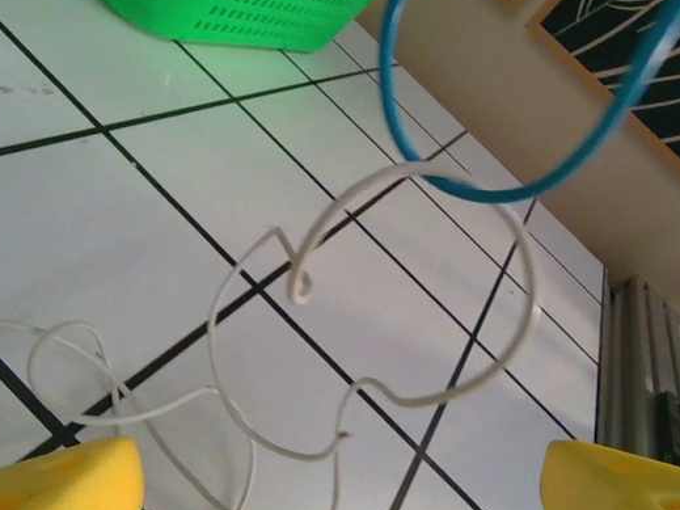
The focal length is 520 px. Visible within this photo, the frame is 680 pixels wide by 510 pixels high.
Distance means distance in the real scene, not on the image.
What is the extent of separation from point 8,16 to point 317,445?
9.39 inches

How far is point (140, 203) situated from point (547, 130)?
0.49 m

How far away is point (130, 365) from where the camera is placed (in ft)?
0.56

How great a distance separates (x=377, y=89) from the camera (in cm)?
46.8

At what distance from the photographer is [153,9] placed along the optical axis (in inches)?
11.18

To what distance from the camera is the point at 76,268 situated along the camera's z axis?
18.0 centimetres

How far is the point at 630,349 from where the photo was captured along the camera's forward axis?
0.45 meters

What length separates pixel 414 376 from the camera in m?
0.25

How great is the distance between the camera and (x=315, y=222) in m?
0.27

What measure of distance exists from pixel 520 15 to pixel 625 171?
7.86 inches

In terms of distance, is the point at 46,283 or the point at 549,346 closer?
the point at 46,283

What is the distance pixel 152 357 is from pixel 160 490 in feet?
0.15

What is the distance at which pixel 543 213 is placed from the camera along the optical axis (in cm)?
52.7

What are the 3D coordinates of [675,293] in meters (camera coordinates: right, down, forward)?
(0.377, 0.043, 0.581)

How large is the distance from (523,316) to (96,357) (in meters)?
0.27

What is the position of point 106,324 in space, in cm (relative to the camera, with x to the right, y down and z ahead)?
(-7.9, 2.4, 17.3)

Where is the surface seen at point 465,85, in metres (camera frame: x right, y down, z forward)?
(0.143, -0.192, 0.598)

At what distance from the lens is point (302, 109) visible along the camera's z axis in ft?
1.17

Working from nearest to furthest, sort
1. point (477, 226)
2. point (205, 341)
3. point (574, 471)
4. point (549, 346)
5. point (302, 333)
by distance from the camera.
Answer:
point (574, 471) < point (205, 341) < point (302, 333) < point (549, 346) < point (477, 226)

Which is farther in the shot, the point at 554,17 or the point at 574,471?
the point at 554,17

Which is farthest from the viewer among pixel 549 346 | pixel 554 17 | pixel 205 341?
pixel 554 17

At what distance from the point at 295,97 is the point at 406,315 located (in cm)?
17.8
